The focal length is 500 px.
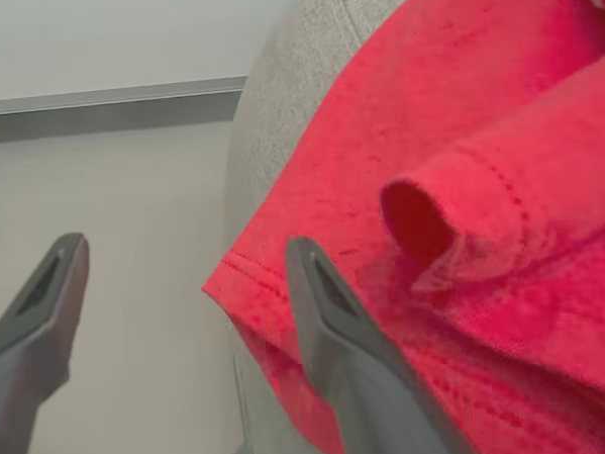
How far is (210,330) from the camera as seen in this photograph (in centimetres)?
45.9

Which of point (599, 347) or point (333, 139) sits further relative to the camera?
point (333, 139)

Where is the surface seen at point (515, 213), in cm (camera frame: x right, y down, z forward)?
(3.5, -0.2, 9.5)

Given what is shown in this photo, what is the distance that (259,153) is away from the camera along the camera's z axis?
22.2 centimetres

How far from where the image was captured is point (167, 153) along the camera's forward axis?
0.591 meters

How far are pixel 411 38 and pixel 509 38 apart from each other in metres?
0.029

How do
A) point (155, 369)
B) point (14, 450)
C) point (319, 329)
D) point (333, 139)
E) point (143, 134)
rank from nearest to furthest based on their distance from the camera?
point (14, 450), point (319, 329), point (333, 139), point (155, 369), point (143, 134)

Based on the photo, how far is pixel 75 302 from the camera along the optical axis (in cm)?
8.8

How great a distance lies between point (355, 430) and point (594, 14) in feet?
0.402

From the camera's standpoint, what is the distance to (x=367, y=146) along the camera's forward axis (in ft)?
0.513

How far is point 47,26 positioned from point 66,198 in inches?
7.50

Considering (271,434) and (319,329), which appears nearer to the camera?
(319,329)

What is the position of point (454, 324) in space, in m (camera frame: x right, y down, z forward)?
(0.030, 0.020, 0.113)

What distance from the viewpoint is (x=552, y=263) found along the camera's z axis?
0.365 feet

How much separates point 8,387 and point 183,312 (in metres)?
0.411

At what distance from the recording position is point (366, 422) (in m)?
0.074

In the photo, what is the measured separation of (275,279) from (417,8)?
0.099 meters

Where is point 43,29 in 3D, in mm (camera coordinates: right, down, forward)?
(-264, -207, 461)

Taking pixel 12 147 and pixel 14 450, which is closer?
pixel 14 450

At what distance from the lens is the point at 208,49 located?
541 mm

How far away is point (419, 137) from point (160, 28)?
443 mm

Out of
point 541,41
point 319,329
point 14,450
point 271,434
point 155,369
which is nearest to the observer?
point 14,450

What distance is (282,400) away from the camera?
145 millimetres
